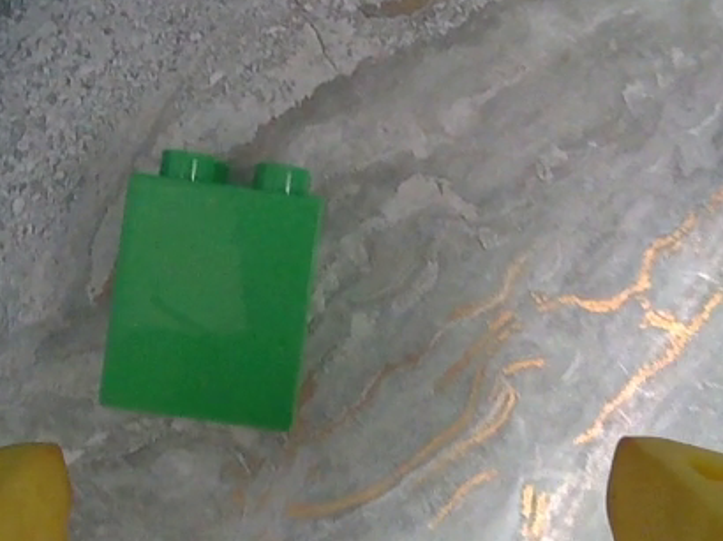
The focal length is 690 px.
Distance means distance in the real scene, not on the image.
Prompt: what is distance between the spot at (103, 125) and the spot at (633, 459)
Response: It comes to 4.4 inches.

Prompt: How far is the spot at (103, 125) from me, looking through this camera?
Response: About 5.4 inches from the camera.

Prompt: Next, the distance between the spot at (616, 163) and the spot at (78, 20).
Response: Estimated: 4.5 inches.

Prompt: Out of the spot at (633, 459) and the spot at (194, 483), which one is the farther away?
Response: It's the spot at (194, 483).

